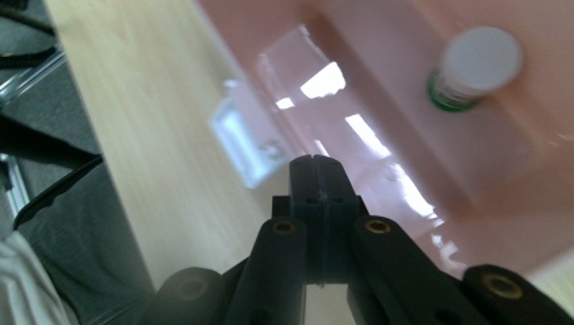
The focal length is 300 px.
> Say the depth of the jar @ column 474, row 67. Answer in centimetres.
about 17.7 cm
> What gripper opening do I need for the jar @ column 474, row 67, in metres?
about 0.038 m
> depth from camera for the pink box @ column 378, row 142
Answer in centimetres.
about 23.7 cm
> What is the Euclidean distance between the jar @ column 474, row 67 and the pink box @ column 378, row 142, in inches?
about 3.3 in
